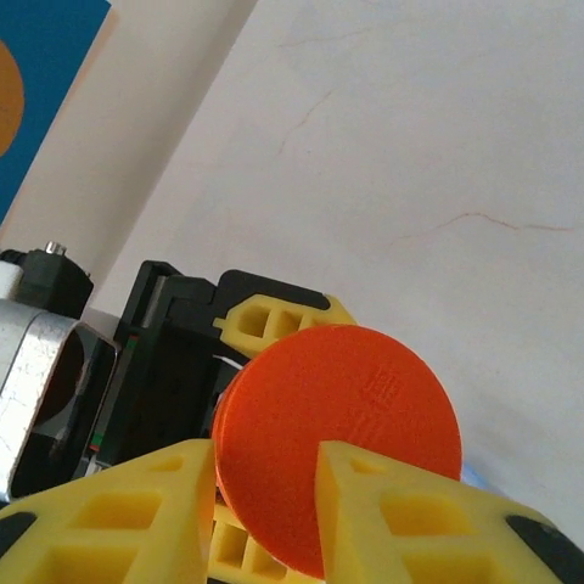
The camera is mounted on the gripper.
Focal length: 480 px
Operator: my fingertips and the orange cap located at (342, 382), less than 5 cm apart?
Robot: yes
